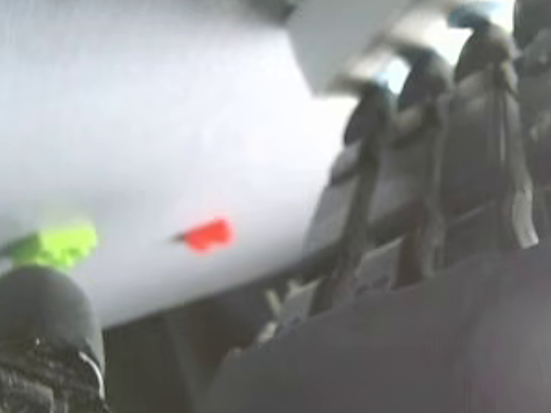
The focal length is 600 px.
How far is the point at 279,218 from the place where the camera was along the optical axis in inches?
17.98

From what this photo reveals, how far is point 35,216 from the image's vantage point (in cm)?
25.9

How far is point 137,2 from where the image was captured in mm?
144

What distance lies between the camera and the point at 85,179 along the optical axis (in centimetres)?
23.9

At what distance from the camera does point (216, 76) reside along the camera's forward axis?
0.20m

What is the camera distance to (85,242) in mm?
295

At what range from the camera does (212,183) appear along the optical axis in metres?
0.31

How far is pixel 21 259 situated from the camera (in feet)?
0.94

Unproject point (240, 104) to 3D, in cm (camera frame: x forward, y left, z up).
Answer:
(22.3, 1.3, 3.8)

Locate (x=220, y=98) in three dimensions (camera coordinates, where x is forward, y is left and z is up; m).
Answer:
(0.212, 0.019, 0.038)

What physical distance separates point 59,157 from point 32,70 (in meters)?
0.06

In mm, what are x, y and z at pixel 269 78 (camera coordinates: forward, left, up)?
(211, 2, 45)

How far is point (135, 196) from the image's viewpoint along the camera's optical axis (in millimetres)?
284

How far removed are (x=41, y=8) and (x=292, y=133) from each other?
156 mm
